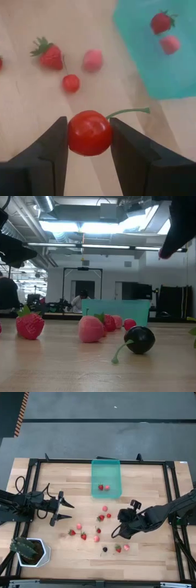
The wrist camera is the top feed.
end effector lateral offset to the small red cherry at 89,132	left by 0.3 cm
